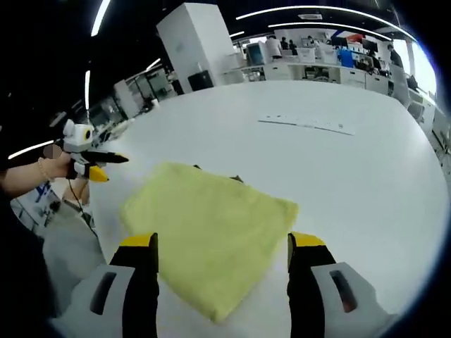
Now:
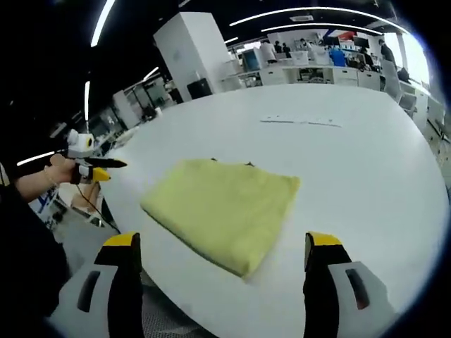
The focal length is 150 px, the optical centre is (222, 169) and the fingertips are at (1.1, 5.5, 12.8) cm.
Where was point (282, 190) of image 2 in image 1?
[275, 217]
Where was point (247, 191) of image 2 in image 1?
[233, 213]
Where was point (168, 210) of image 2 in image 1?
[142, 225]
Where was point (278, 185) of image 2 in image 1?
[271, 210]
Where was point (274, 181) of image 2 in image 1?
[266, 204]
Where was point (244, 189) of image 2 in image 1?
[230, 210]
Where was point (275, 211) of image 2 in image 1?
[263, 244]
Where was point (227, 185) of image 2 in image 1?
[207, 204]
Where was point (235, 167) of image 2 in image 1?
[220, 180]
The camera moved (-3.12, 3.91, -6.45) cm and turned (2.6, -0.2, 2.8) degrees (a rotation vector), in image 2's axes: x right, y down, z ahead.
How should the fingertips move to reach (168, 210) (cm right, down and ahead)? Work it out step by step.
Same point in image 1: (142, 225)
Lens distortion: too large to triangulate
Depth by eye ≈ 32.7 cm
Right of the camera ≈ -12.7 cm
Down from the camera ≈ 9.5 cm
From the fingertips = (right, down, depth) − fingertips = (-12.7, 9.5, 32.7) − (1.1, 5.5, 12.8) = (-13.8, 4.0, 19.9) cm
Is that point where the fingertips would close? no
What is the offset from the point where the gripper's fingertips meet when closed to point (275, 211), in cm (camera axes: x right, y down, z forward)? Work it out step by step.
Same point in image 1: (263, 244)
Lens distortion: too large to triangulate
Depth by eye ≈ 23.9 cm
Right of the camera ≈ 9.0 cm
Down from the camera ≈ 7.2 cm
From the fingertips = (right, down, depth) − fingertips = (9.0, 7.2, 23.9) − (1.1, 5.5, 12.8) = (7.9, 1.7, 11.1) cm
Is that point where the fingertips would close? no
